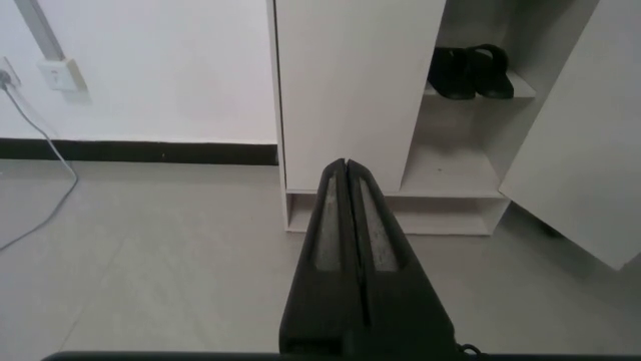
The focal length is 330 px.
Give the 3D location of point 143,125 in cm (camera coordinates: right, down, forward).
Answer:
(-55.2, -18.8, 104.0)

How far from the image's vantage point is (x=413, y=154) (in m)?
0.93

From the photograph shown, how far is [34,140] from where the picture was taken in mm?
1082

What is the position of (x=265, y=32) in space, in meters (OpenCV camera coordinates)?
(-0.133, -0.393, 0.844)

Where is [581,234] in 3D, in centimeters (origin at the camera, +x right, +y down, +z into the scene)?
(55.9, 10.4, 68.7)

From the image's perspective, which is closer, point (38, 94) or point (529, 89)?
point (529, 89)

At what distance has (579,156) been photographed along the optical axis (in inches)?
25.36

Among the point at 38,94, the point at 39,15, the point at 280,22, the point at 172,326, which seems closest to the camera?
the point at 280,22

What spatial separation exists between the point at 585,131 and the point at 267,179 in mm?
816

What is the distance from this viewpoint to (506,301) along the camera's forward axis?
0.79 meters

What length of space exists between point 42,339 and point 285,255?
549 mm

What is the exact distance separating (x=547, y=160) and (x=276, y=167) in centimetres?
75.2

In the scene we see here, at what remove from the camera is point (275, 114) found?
0.65 metres

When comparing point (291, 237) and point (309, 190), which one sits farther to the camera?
point (291, 237)

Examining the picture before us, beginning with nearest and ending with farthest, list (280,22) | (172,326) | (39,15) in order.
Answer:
(280,22)
(172,326)
(39,15)

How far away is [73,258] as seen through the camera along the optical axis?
850 millimetres

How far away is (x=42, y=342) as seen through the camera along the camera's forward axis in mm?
696

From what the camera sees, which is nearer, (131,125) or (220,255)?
(220,255)

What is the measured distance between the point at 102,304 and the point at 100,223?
272 millimetres

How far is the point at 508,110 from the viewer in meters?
0.83

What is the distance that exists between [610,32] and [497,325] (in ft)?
2.02

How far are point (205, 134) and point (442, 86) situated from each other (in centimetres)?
72.3

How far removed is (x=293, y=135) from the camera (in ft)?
2.27
